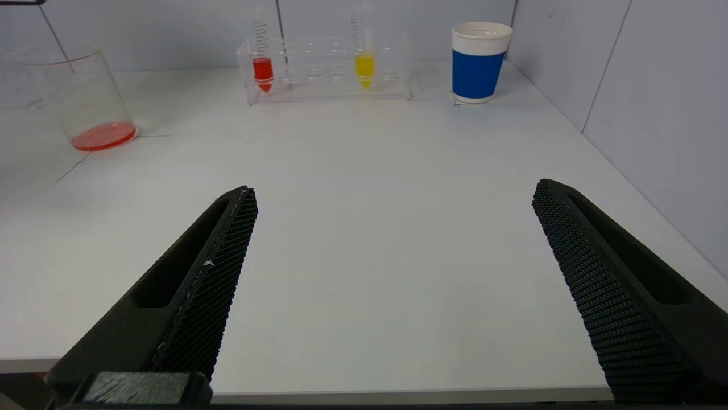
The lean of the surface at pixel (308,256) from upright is 90 degrees.
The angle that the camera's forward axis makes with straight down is 52 degrees.
